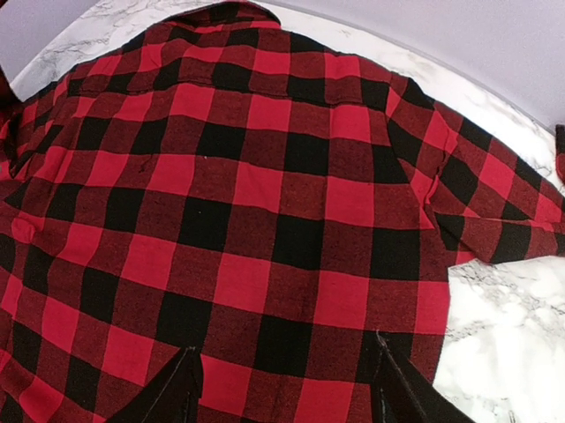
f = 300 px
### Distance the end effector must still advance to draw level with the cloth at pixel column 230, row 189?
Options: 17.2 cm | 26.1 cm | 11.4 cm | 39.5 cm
17.2 cm

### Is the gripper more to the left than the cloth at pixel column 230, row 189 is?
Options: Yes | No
No

